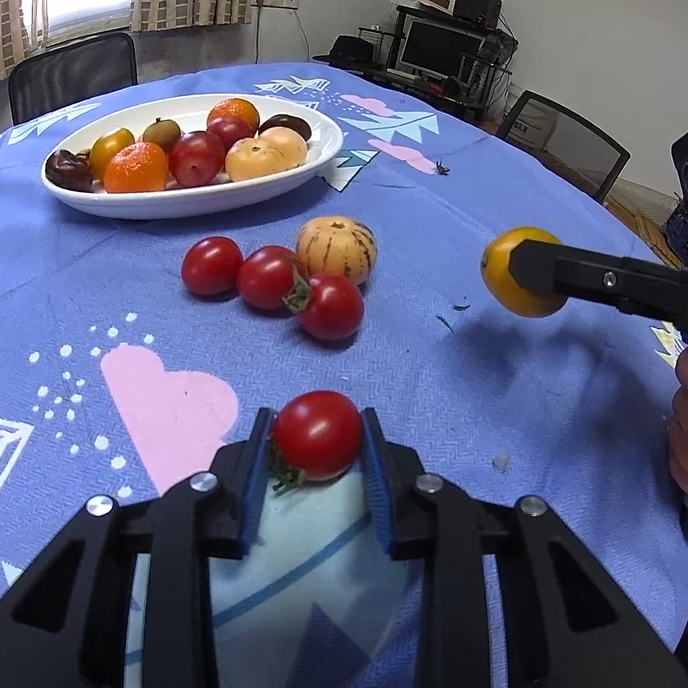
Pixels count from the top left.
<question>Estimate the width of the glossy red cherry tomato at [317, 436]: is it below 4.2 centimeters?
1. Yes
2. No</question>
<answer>1. Yes</answer>
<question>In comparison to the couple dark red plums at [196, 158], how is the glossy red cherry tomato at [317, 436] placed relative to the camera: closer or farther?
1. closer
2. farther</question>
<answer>1. closer</answer>
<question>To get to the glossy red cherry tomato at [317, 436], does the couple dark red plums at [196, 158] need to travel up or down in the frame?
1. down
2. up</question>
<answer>1. down</answer>
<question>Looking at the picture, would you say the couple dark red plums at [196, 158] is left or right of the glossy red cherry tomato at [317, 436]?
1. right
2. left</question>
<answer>2. left</answer>
